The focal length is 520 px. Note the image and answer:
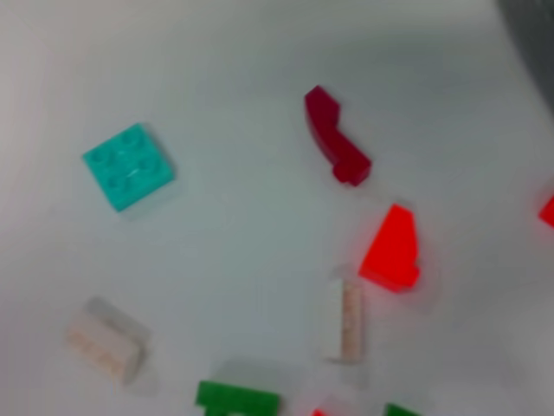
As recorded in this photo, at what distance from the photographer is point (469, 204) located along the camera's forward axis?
0.786ft

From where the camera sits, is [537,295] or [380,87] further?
[380,87]

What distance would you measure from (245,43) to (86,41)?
0.280 feet

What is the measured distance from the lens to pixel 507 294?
0.737 ft

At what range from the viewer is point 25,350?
0.225m

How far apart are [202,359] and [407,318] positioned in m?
0.088

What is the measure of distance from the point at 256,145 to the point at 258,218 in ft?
0.126

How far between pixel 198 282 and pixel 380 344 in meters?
0.082

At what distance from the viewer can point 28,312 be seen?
231 mm

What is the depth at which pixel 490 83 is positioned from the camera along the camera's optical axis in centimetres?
26.1

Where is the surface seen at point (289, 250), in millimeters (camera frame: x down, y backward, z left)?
(18, -236, -3)

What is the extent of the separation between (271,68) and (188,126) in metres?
0.053

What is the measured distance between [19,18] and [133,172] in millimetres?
126

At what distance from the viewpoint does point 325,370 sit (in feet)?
0.710

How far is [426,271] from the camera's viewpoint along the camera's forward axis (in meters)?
0.230

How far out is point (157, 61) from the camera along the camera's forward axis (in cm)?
27.6

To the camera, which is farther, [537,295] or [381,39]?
[381,39]

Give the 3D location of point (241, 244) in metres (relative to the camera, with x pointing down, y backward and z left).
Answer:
(0.015, -0.238, 0.018)

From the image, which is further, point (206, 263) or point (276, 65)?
point (276, 65)

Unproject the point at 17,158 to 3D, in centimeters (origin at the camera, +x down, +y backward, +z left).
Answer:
(-2.6, -26.0, 13.0)

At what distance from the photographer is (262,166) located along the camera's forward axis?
0.825ft
